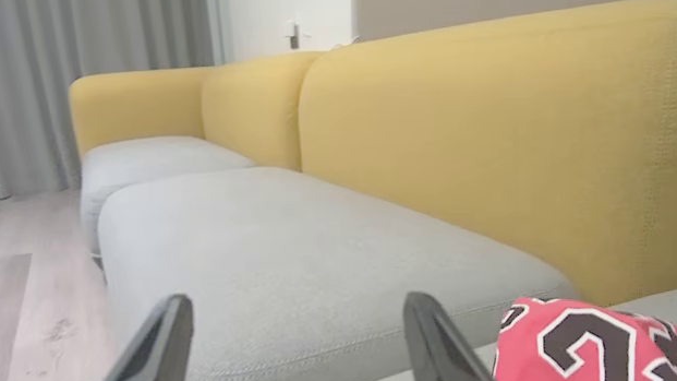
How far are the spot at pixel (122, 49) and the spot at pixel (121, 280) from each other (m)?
I'd say 2.794 m.

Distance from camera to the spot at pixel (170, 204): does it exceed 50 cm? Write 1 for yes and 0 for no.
1

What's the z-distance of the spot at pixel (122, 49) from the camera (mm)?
Maybe 3277 mm.

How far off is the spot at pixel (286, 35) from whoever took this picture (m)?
The depth is 2.402 m.

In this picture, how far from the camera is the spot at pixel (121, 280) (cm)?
84.7 cm from the camera.

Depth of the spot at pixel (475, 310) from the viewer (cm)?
Close to 62.5 cm.

